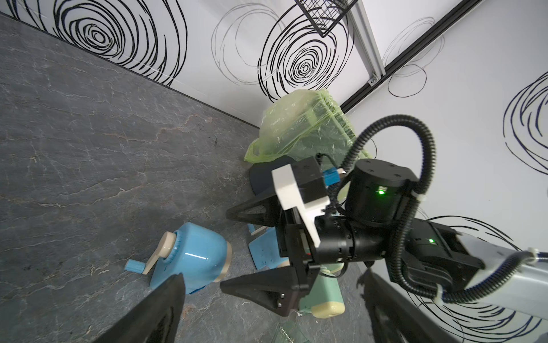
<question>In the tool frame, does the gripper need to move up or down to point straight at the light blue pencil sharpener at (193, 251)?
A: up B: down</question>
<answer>B</answer>
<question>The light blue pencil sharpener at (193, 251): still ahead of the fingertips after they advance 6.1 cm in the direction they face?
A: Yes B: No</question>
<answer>A</answer>
